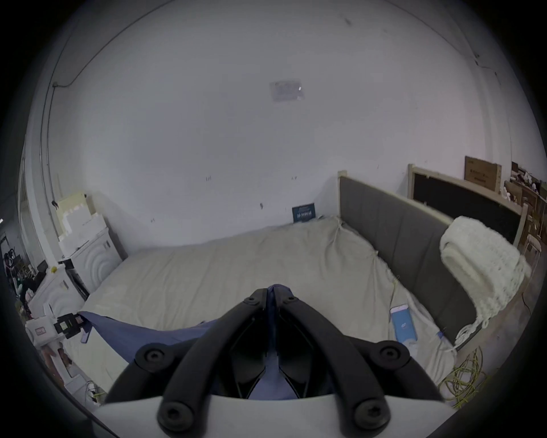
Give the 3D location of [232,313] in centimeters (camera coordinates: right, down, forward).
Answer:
(-2.1, 4.8, 7.2)

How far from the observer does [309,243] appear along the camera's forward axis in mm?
859

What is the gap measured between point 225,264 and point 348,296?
643 millimetres

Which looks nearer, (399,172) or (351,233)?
(351,233)

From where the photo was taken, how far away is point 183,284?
2.417 feet

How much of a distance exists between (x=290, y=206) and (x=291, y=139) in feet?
1.623

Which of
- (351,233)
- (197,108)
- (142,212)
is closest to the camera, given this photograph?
(351,233)

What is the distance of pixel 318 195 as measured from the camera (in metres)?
1.206

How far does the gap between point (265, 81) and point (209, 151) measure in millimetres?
638

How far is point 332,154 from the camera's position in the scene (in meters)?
1.087

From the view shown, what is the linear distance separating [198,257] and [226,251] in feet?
0.655

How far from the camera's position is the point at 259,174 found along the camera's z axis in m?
1.113

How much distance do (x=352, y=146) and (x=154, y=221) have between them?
5.682ft

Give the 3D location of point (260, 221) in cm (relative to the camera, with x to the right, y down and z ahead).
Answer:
(-10.3, 1.3, 124.8)

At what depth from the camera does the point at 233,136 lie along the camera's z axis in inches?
39.14

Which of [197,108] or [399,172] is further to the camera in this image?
[399,172]

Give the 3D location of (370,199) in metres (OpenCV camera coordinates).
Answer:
(0.457, -0.095, 0.677)

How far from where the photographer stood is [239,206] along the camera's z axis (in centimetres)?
118.7

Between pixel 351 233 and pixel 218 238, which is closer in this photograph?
pixel 351 233

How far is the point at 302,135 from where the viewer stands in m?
1.030

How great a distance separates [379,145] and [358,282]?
1140 mm

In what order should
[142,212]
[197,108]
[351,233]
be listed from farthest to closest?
[142,212] → [197,108] → [351,233]

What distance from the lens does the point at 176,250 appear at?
1.121 m
